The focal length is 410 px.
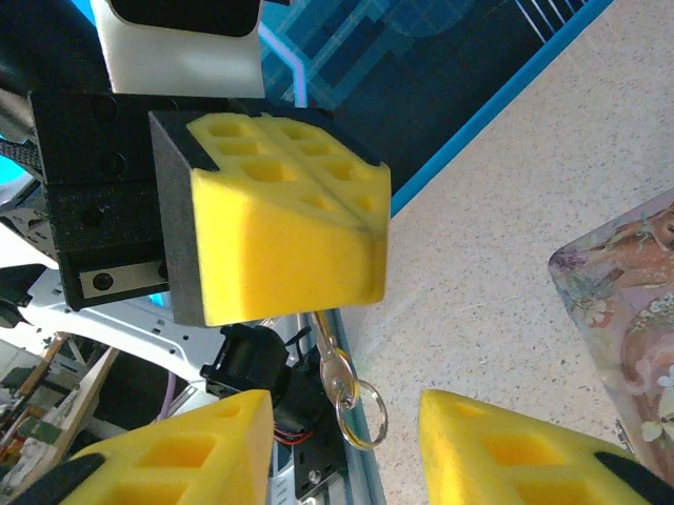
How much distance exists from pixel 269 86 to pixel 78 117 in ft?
1.854

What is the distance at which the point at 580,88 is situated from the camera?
0.497 metres

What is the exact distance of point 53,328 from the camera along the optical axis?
40.1cm

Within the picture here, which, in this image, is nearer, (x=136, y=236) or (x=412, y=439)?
(x=136, y=236)

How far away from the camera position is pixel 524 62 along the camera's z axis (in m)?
0.657

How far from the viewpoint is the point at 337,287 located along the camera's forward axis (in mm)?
79

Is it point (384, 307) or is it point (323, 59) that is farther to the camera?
point (323, 59)

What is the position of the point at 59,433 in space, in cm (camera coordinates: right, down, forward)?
(-117.5, 74.7, 171.7)

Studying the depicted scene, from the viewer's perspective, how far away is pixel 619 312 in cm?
21.7

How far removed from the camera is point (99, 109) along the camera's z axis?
0.365 ft

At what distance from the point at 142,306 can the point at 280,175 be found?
382 millimetres

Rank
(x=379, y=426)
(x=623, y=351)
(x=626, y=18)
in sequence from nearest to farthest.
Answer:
(x=623, y=351)
(x=379, y=426)
(x=626, y=18)

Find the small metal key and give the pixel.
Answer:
(335, 368)

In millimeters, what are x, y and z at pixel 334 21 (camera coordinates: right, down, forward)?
(-6, -344, 597)

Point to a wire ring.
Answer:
(363, 416)

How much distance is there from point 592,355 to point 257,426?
201mm

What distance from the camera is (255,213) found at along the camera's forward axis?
0.253 feet

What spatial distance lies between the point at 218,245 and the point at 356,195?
0.100 ft

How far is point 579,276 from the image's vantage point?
9.68 inches
